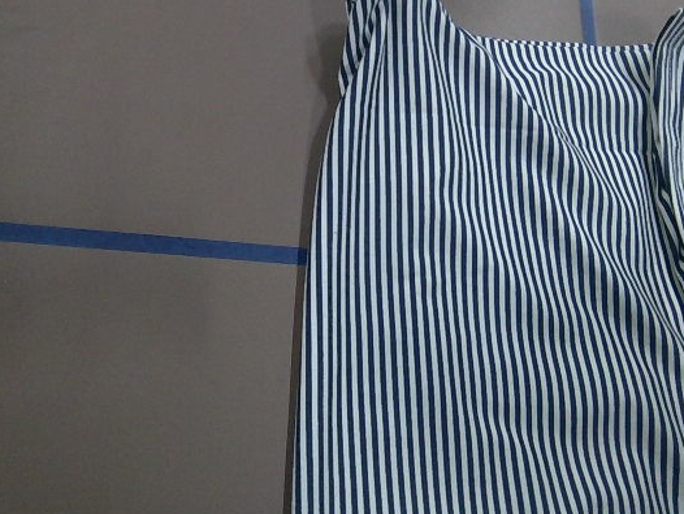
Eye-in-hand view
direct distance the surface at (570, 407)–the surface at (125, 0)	35 cm
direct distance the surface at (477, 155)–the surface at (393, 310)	11 cm
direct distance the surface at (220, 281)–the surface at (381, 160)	11 cm
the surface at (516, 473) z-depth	32 cm
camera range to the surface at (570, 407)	34 cm
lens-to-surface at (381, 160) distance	35 cm
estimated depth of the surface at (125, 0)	35 cm
